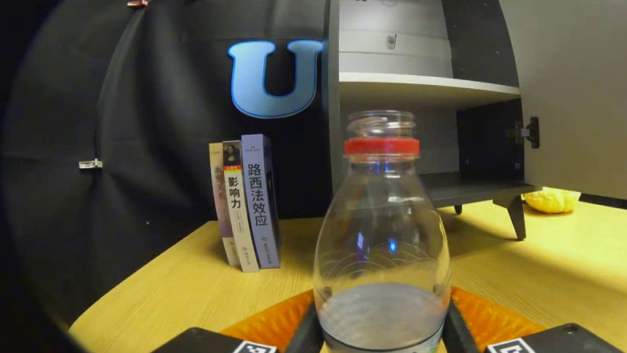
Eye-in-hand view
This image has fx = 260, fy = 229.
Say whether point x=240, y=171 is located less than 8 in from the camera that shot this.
no
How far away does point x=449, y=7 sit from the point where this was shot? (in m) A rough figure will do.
about 0.53 m
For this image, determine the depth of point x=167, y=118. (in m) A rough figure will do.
about 0.74 m
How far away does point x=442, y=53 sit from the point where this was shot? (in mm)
about 587 mm
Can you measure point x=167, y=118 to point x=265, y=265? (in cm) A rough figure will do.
about 63 cm
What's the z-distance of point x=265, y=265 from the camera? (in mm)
about 449 mm
